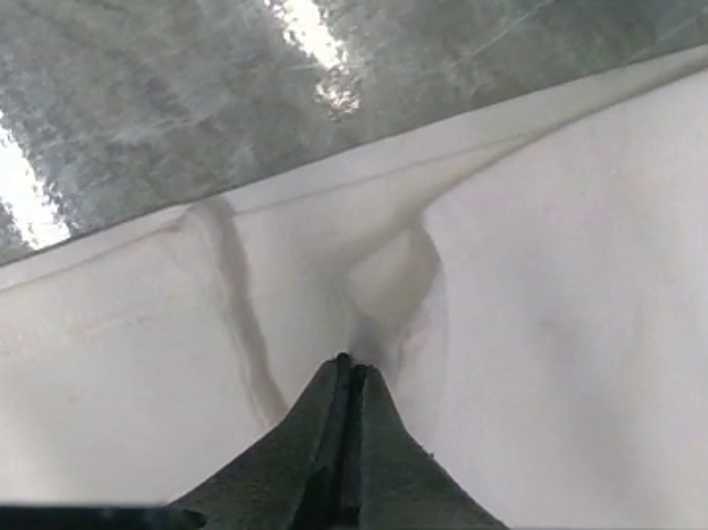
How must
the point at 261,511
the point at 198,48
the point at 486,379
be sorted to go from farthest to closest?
the point at 486,379 → the point at 198,48 → the point at 261,511

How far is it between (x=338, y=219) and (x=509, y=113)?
0.049 m

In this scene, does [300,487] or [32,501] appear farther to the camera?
[32,501]

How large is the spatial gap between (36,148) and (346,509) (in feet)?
0.420

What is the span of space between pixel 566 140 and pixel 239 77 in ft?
0.262

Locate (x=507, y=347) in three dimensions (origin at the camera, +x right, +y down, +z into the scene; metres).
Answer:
(0.040, 0.022, 0.199)

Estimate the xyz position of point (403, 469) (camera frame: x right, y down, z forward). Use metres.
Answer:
(0.006, 0.025, 0.092)

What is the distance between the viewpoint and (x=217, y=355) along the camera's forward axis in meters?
0.189

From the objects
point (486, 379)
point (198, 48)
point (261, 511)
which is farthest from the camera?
point (486, 379)

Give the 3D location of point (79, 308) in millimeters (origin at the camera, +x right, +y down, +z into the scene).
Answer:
(-64, 10, 183)

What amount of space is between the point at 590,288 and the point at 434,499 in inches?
5.05

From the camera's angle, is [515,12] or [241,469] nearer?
[241,469]

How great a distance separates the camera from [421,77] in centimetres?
18.2

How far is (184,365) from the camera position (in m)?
0.189

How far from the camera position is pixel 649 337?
0.203m

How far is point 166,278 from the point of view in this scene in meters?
0.184

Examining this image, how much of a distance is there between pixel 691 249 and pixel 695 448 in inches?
2.31

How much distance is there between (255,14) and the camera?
0.574 ft

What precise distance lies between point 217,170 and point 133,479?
8.0cm

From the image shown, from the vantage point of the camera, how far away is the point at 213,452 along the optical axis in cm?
19.5

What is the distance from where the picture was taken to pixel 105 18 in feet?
0.562

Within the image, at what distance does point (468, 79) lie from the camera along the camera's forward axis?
184 millimetres
